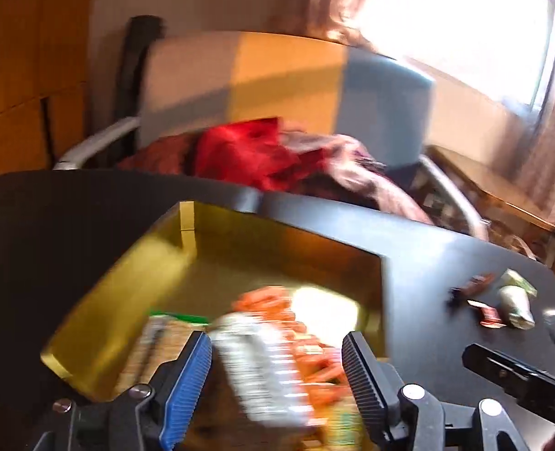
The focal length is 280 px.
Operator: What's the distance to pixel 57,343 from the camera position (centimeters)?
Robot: Roughly 17.3 cm
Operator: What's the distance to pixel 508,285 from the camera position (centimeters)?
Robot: Roughly 41.4 cm
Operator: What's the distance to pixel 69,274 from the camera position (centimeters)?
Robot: Roughly 30.4 cm
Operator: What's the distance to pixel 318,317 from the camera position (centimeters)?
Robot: Roughly 30.9 cm
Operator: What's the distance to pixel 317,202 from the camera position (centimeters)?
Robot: Roughly 53.6 cm
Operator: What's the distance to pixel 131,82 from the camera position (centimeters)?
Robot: Roughly 99.0 cm
